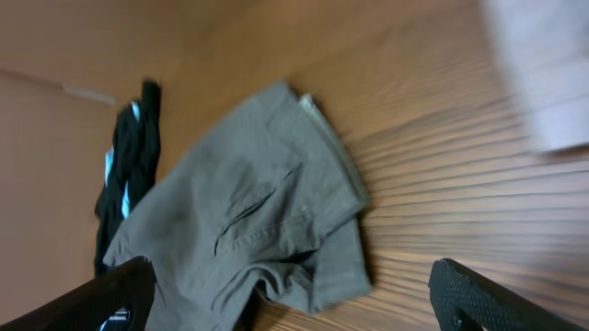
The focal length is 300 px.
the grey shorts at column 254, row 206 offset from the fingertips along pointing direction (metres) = 0.21
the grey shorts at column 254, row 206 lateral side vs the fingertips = left
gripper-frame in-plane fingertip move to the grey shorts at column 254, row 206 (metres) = 0.04 to the left, then 0.11 down
